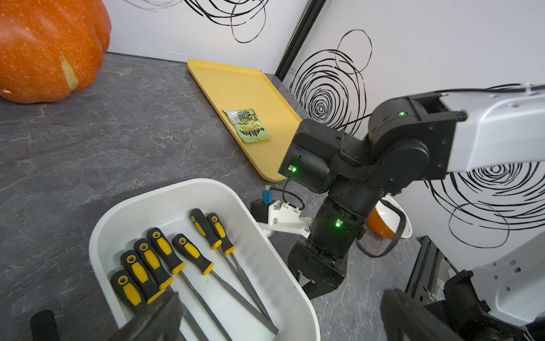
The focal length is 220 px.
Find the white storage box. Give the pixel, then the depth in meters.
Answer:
(175, 189), 0.271 meters

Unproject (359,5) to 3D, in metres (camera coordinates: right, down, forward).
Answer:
(0.264, -0.462, 0.650)

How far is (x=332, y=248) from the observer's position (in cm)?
25.5

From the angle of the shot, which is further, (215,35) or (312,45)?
(312,45)

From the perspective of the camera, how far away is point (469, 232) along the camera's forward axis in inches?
22.38

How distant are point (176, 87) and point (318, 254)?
1.464 feet

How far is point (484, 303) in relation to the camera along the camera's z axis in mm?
293

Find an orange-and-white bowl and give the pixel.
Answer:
[388, 221]

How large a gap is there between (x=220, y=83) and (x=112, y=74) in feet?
0.764

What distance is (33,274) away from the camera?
0.704 ft

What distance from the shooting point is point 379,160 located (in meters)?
0.199

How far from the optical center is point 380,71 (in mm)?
645

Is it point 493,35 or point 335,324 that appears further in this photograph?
point 493,35

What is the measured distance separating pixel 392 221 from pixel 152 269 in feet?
1.698

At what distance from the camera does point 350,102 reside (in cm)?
72.1

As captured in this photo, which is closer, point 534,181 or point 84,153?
point 84,153

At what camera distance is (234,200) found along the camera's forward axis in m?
0.304

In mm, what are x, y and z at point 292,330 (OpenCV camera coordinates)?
(26, 190, 267)

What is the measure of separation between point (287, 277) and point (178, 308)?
19.7 cm
